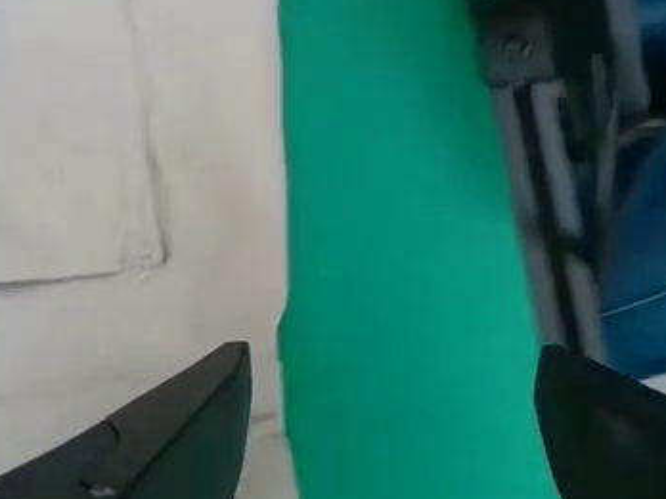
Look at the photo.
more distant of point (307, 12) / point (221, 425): Point (307, 12)
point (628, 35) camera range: 15 cm
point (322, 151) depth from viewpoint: 17 cm
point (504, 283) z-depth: 18 cm
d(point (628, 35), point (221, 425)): 13 cm
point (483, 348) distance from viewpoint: 17 cm
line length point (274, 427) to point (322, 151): 7 cm
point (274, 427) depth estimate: 16 cm
